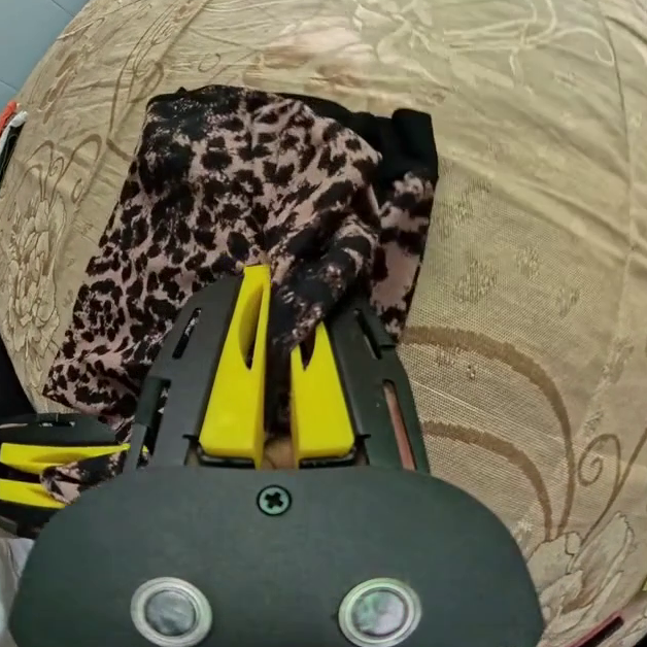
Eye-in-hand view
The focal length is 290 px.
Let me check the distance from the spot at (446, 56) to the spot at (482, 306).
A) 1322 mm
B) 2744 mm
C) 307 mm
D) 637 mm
C) 307 mm
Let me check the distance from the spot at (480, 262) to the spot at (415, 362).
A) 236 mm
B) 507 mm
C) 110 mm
C) 110 mm
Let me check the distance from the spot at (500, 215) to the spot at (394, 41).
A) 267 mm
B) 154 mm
A) 267 mm
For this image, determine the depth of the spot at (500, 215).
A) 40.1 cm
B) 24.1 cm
B) 24.1 cm
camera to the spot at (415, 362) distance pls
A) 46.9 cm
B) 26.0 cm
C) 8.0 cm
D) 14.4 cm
B) 26.0 cm
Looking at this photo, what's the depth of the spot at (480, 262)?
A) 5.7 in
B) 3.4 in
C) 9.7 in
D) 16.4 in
C) 9.7 in
